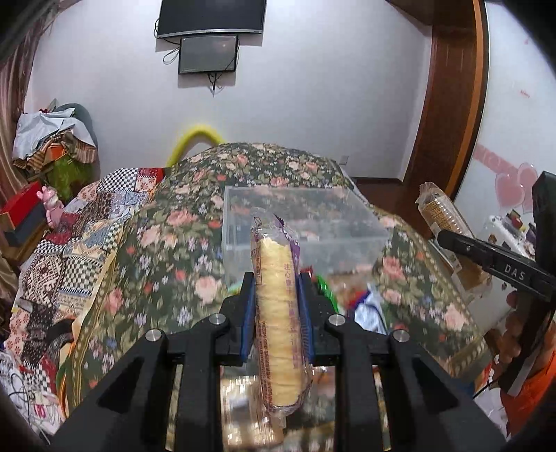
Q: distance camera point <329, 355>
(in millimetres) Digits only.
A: 63
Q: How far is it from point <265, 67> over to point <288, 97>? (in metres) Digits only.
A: 0.297
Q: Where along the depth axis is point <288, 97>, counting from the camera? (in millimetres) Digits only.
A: 1416
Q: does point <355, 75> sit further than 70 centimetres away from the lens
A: yes
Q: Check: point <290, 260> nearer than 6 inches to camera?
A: yes
